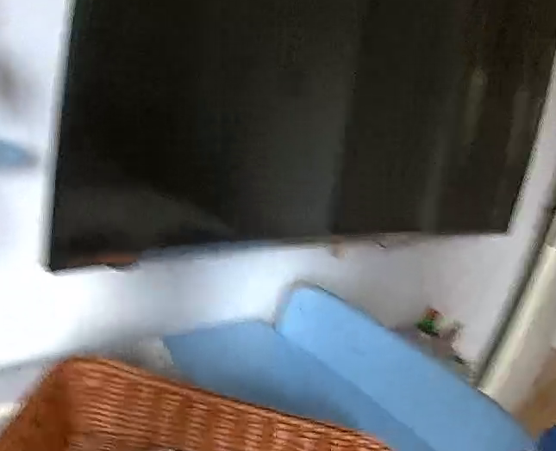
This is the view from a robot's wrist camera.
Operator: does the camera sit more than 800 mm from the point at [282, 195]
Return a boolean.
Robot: false
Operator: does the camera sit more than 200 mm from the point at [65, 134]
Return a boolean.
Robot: true
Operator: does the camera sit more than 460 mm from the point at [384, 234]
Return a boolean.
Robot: true
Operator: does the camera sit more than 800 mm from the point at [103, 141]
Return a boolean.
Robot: false
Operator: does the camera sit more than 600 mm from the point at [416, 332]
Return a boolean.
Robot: true
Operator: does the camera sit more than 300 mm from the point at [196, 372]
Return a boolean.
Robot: true
